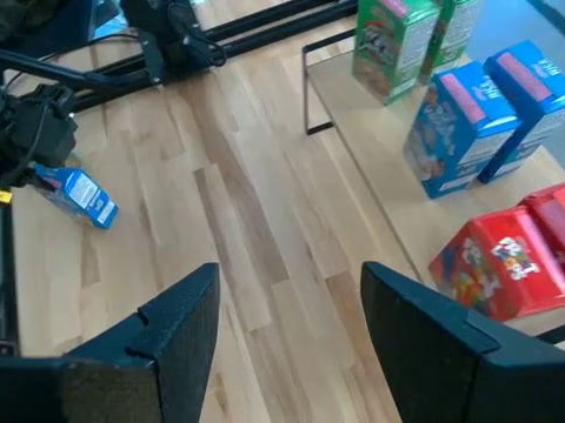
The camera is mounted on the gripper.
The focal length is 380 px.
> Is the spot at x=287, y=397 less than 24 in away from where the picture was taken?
yes
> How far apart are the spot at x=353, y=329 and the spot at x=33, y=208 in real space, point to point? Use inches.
about 22.0 in
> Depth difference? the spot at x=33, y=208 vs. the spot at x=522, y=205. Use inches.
about 13.0 in
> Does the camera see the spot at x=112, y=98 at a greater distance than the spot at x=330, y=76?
yes
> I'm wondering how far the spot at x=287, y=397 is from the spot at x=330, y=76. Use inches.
about 16.6 in
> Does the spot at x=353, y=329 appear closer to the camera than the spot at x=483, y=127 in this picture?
no
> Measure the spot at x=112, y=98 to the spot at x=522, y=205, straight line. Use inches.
about 27.5 in
